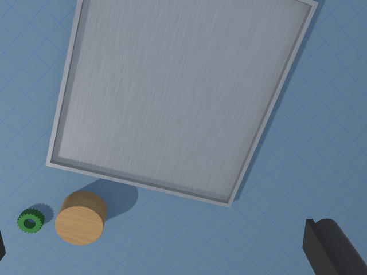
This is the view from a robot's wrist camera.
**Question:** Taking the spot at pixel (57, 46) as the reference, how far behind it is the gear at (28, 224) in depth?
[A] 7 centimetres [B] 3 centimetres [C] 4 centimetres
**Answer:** A

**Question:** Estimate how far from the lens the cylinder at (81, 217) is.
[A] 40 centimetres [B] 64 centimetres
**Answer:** A

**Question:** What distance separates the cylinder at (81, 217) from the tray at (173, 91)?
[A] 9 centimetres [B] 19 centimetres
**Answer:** B

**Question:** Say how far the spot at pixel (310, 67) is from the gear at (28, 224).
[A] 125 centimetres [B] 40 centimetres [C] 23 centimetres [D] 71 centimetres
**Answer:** B

